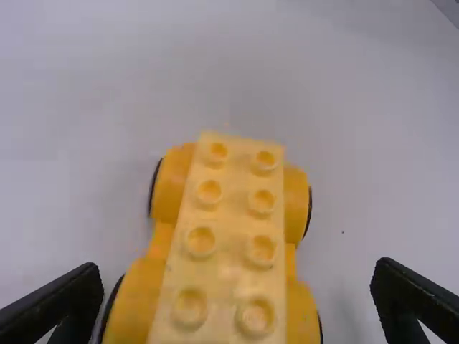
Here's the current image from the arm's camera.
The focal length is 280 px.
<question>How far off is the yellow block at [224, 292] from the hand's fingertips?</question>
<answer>Roughly 2.4 cm.</answer>
